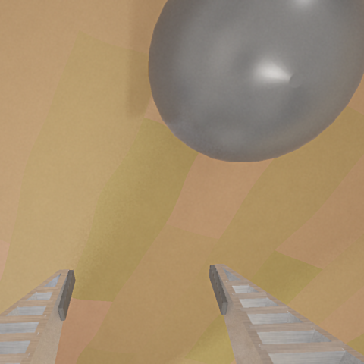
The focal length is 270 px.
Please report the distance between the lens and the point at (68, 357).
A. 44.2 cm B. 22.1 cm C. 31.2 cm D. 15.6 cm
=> B. 22.1 cm
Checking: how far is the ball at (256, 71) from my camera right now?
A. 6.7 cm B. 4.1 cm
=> A. 6.7 cm
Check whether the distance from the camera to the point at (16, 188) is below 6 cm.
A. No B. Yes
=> A. No
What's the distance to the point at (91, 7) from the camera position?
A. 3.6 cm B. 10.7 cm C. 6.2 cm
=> B. 10.7 cm
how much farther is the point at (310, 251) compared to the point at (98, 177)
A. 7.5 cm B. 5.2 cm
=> B. 5.2 cm
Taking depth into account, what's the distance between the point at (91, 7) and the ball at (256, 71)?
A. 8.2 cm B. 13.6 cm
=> A. 8.2 cm
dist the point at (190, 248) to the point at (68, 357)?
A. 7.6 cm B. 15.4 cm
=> B. 15.4 cm
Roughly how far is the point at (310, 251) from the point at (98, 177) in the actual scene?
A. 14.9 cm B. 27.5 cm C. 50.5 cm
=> A. 14.9 cm
